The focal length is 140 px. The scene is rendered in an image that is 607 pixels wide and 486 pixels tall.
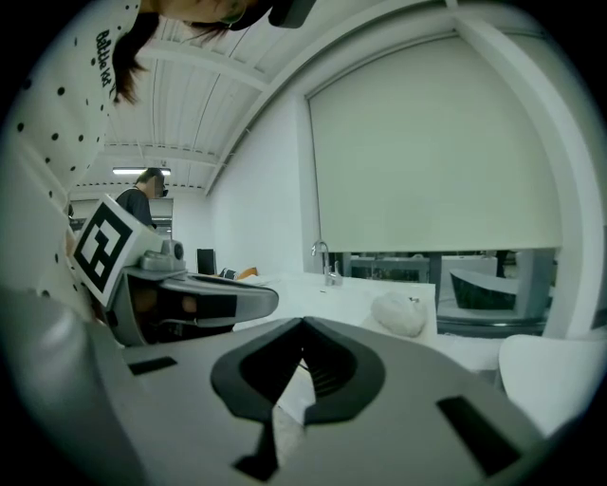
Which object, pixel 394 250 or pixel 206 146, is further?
pixel 206 146

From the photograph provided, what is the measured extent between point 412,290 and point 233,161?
2.831 meters

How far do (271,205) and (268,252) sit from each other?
1.467 ft

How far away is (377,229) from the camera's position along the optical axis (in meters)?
0.811

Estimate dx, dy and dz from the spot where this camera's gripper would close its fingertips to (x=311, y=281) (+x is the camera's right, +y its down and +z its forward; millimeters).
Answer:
(55, 171, 783)

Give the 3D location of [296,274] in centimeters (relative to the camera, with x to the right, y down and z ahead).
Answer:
(-5.6, 21.4, 104.8)

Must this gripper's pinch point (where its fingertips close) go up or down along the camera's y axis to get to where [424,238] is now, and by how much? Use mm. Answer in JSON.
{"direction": "up", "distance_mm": 92}

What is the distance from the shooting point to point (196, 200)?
3.316 metres

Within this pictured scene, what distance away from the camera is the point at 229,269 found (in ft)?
7.709

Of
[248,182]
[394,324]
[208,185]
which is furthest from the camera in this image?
[208,185]

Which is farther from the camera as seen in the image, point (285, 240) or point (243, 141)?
point (243, 141)

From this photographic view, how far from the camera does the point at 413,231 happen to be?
0.661 m

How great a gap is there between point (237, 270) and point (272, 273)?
3.281 ft

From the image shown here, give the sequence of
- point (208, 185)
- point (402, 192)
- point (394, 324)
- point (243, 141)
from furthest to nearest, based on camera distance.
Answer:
point (208, 185), point (243, 141), point (402, 192), point (394, 324)

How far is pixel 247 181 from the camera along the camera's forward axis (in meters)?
1.678

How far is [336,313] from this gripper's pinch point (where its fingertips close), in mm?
492

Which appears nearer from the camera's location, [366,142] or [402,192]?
[402,192]

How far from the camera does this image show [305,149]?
107.2 centimetres

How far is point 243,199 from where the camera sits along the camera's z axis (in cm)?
175.6

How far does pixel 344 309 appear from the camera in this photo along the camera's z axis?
53.4 centimetres

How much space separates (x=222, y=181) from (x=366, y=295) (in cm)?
321.6

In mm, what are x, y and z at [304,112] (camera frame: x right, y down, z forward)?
(10, -1283, 1081)

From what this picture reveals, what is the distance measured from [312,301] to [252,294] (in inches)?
24.94

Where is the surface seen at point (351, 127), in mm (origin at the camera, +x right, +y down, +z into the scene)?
(347, -866, 844)

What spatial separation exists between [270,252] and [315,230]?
19.09 inches

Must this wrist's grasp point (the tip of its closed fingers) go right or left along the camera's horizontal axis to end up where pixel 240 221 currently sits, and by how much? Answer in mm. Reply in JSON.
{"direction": "left", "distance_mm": 861}

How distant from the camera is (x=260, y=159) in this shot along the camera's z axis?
1429 mm
